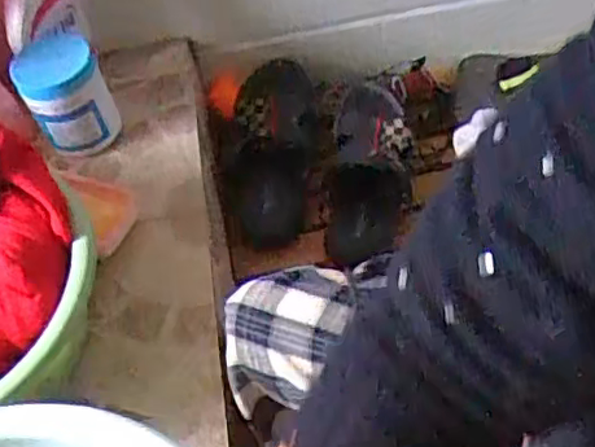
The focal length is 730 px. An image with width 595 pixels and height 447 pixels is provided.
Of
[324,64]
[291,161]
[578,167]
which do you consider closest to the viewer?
[578,167]

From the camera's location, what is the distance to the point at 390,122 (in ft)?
3.168

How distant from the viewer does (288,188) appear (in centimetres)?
98.4

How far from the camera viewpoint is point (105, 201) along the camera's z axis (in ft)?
2.591

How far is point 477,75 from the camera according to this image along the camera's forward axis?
3.423ft

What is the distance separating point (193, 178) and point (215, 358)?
0.255m

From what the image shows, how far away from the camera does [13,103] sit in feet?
2.738

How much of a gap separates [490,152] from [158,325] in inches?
21.36

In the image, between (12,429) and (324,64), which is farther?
(324,64)

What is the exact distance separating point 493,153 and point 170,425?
0.498m

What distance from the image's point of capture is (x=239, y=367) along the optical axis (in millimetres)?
588

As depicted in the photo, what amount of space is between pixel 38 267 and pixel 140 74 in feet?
1.329

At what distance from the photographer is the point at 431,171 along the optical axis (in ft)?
3.124

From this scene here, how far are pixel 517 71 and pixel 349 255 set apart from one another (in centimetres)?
37.0

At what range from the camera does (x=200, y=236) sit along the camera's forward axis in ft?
2.717

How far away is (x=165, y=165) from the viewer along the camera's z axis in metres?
0.846

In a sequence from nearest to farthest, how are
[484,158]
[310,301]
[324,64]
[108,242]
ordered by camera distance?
[484,158]
[310,301]
[108,242]
[324,64]

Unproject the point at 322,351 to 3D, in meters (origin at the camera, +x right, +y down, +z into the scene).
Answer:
(0.019, 0.097, 0.540)

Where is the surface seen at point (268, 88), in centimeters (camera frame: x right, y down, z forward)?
(-3.6, -17.4, 98.8)

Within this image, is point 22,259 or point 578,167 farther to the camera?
point 22,259

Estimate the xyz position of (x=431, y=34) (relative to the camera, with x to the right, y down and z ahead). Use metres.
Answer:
(0.213, -0.294, 1.189)

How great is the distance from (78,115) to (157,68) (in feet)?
0.527

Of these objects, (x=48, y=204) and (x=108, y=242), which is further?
(x=108, y=242)
